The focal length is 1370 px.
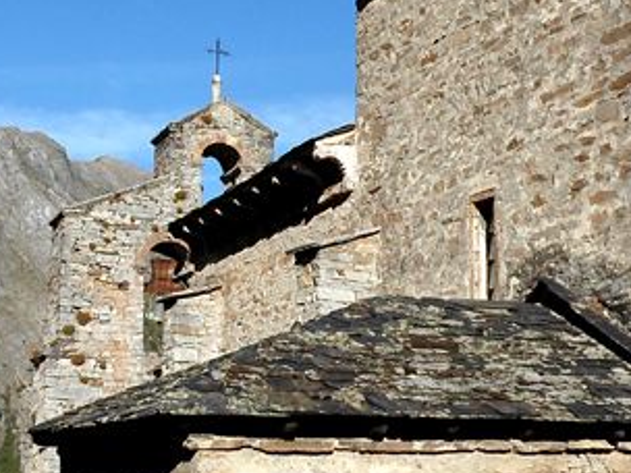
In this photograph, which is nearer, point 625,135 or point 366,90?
point 625,135

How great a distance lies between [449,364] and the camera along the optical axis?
28.3 ft

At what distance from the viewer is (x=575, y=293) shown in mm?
9822

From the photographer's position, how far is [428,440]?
8.06 m

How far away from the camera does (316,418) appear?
7725 mm

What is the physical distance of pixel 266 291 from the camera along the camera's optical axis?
15.8 meters

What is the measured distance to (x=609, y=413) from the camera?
331 inches

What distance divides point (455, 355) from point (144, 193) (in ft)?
36.3

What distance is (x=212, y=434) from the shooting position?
7582mm

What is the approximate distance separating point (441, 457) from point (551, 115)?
3.25m

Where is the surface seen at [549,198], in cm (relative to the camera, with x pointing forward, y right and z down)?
(1025, 173, -29)

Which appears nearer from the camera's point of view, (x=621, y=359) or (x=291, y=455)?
(x=291, y=455)

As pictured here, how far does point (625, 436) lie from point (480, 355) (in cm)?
100

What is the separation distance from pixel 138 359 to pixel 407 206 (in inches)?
284

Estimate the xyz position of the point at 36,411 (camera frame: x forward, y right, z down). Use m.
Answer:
(17.90, -3.63, 2.27)

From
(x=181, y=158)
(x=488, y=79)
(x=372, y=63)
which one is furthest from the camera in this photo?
(x=181, y=158)

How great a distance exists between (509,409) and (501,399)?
15 centimetres

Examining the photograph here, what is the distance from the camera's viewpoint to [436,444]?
8.07m

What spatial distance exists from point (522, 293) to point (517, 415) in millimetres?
2437

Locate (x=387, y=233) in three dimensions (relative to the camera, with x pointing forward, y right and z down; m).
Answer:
(12.75, 0.66, -0.03)

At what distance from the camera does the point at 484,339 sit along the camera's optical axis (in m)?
9.11

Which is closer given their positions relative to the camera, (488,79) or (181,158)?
(488,79)

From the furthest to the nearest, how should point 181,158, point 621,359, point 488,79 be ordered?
point 181,158 → point 488,79 → point 621,359
